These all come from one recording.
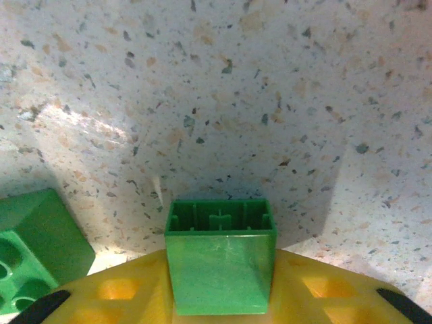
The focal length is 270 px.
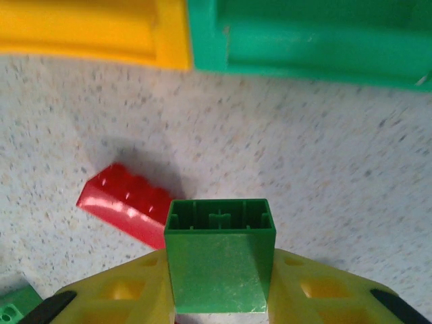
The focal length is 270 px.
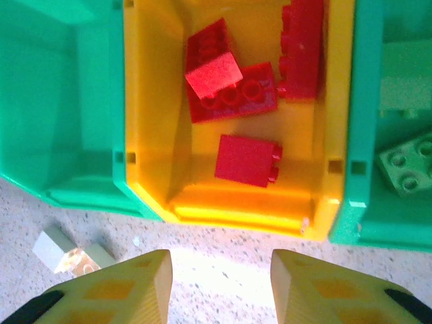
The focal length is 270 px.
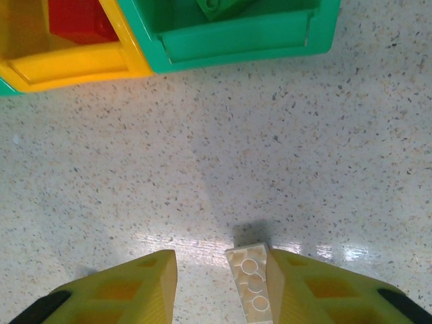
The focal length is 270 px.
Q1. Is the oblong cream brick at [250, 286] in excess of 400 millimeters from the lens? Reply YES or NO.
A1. NO

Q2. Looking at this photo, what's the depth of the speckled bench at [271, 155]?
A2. Roughly 212 millimeters.

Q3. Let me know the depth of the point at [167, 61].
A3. The depth is 180 millimeters.

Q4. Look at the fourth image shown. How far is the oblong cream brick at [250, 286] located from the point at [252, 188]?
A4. Somewhere around 79 millimeters.

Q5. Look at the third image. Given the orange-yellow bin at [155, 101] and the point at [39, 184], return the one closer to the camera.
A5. That would be the orange-yellow bin at [155, 101].

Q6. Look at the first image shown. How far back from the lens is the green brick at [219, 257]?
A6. 76 millimeters, roughly.

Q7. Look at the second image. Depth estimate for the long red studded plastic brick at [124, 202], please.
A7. The long red studded plastic brick at [124, 202] sits about 154 millimeters away.

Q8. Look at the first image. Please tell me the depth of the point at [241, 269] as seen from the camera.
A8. 78 millimeters from the camera.

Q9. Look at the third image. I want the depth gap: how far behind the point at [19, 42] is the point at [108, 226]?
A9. About 67 millimeters.

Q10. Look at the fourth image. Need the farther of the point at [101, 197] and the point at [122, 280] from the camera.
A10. Probably the point at [101, 197].

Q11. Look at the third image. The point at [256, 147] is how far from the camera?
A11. Roughly 179 millimeters from the viewpoint.

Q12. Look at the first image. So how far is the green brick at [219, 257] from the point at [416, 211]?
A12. Estimated: 69 millimeters.

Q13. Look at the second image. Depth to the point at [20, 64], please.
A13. About 163 millimeters from the camera.

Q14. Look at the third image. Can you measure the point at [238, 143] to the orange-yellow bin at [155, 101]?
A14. 62 millimeters or so.

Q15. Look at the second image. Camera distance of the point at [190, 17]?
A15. It's roughly 98 millimeters from the lens.

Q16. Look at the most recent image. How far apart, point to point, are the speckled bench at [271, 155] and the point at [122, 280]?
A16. roughly 162 millimeters

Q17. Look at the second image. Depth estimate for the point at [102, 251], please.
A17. Roughly 204 millimeters from the viewpoint.

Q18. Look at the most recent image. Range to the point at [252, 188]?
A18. Looks like 219 millimeters.

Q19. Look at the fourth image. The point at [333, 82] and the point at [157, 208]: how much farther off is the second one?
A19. It's 47 millimeters deeper.

